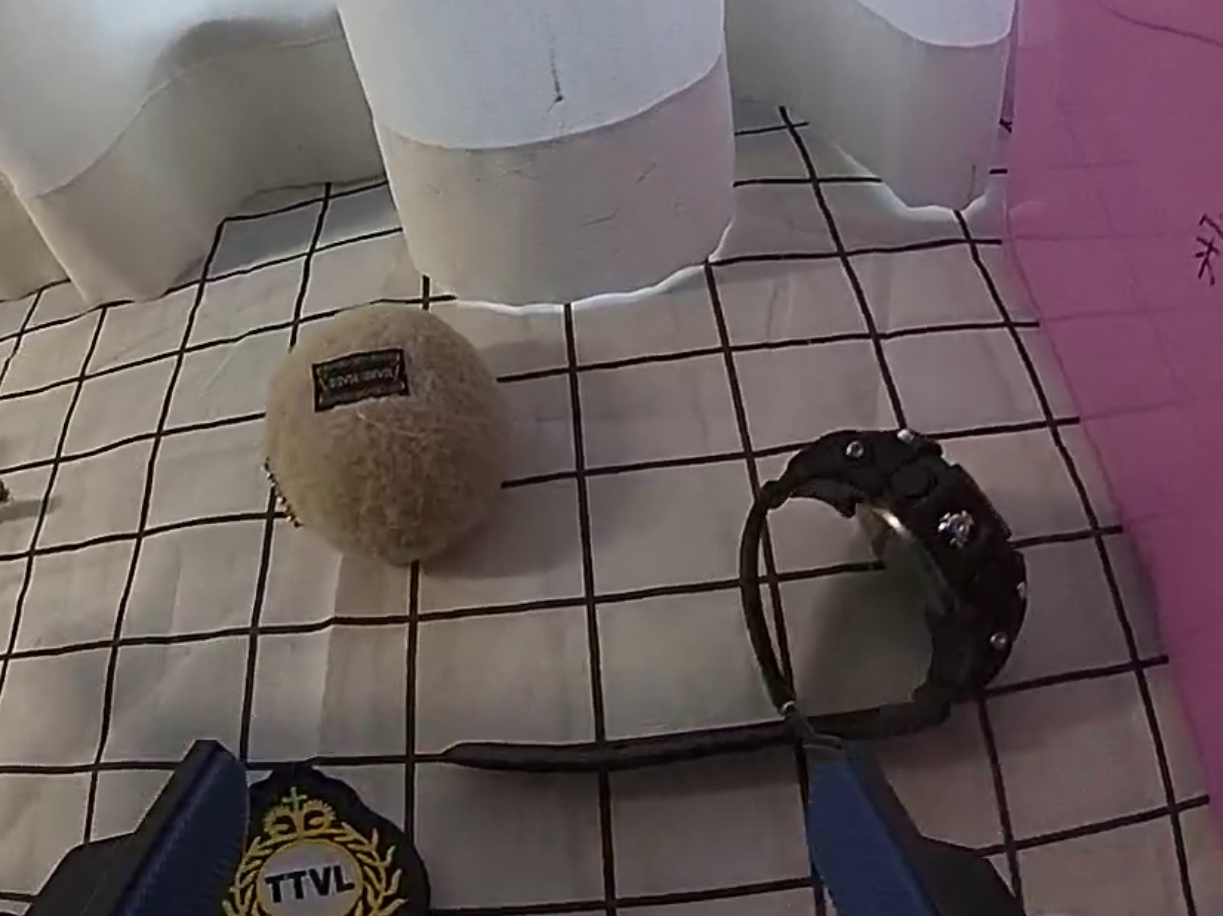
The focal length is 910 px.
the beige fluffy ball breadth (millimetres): 64
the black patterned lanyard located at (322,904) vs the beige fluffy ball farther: beige fluffy ball
